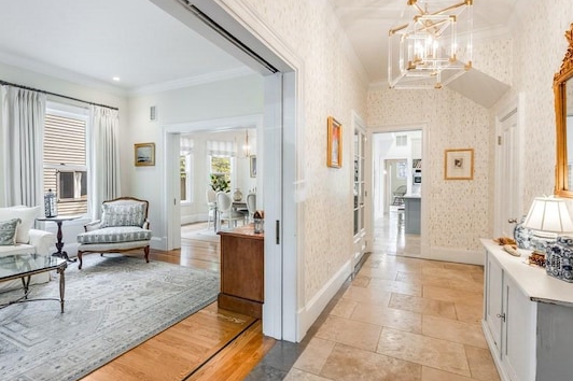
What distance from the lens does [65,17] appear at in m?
3.02

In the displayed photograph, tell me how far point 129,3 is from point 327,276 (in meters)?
3.33

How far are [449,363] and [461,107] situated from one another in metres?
3.64

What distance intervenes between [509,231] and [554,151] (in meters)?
1.56

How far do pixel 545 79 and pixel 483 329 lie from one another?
2.14 m

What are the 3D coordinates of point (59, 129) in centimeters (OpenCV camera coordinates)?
(-375, -101, 481)

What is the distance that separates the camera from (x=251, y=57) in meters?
1.94

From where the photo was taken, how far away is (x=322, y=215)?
9.24 ft

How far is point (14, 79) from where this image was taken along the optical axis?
13.3 ft

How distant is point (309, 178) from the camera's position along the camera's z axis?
2482 mm

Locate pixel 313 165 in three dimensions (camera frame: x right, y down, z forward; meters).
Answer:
(0.25, -0.23, 2.58)

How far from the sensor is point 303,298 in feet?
7.82

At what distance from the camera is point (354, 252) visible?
164 inches

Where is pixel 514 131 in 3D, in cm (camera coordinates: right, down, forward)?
(256, -66, 315)

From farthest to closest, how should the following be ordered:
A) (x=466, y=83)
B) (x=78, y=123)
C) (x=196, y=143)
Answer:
(x=196, y=143)
(x=78, y=123)
(x=466, y=83)

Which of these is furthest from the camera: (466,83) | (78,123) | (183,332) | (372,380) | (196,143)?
(196,143)

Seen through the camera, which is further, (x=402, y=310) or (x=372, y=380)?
(x=402, y=310)

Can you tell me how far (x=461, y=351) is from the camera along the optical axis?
2151 mm

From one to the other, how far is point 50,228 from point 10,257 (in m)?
1.81

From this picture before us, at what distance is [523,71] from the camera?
9.10 ft

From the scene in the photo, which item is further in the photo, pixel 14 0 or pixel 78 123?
pixel 78 123

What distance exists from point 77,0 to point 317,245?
3.23 m
